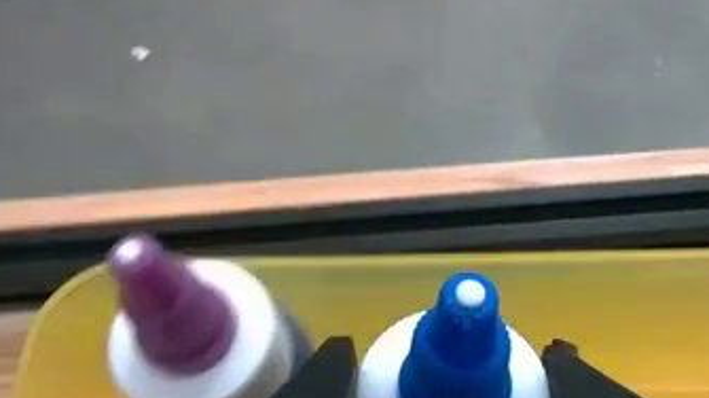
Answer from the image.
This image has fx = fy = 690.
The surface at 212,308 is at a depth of 104 mm.
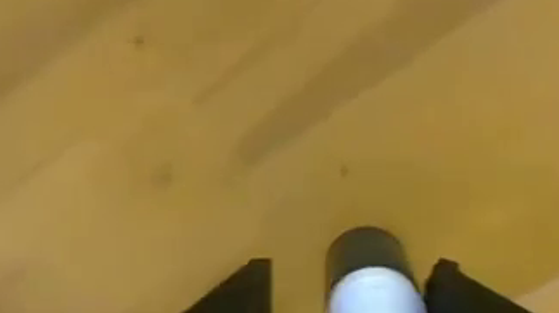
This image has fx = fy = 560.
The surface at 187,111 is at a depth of 130 mm.
